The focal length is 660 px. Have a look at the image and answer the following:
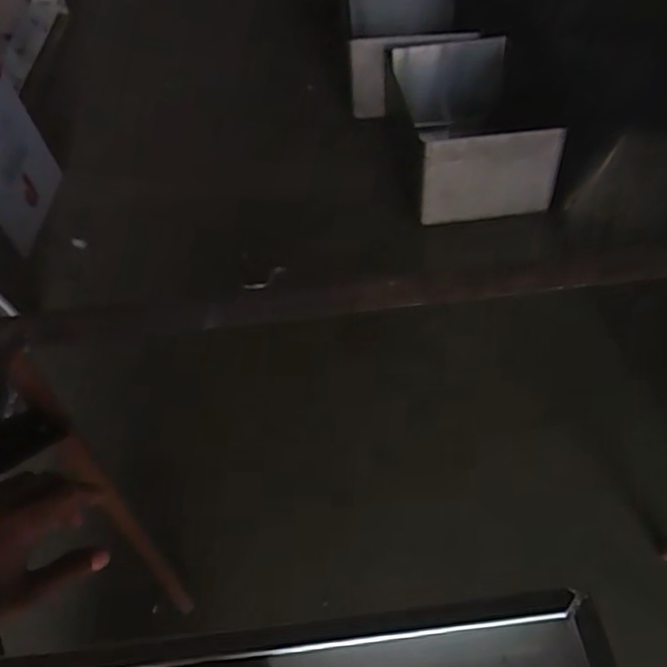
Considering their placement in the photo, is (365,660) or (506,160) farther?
(506,160)

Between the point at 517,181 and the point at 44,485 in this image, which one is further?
the point at 517,181

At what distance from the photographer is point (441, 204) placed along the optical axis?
1792 mm

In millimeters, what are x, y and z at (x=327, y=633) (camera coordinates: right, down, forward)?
(-3, 172, 381)

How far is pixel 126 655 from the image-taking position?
37.8cm

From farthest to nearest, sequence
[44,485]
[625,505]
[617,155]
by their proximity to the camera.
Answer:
1. [617,155]
2. [625,505]
3. [44,485]

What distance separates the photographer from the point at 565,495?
1401 mm

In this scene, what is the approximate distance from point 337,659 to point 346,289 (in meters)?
0.308

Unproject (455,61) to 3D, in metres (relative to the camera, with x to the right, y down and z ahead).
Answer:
(0.370, -0.827, 2.011)

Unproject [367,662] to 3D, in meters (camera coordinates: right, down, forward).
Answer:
(0.023, 0.216, 0.435)

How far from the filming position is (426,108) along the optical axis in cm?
218.3

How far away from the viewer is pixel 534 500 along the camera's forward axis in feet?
4.676

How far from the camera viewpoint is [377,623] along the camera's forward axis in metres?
0.382

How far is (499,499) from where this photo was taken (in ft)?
4.747

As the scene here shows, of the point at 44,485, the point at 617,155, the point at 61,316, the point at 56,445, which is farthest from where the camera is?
the point at 617,155

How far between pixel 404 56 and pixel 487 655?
193.1 cm

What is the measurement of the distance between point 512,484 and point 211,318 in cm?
103.3

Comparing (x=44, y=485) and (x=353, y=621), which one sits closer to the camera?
(x=353, y=621)

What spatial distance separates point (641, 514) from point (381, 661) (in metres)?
1.078

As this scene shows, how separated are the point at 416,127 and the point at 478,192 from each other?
596 millimetres

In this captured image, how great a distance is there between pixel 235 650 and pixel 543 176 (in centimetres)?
155.9

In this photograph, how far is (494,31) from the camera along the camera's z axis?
193.4 cm

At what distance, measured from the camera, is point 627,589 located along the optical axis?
132.9cm
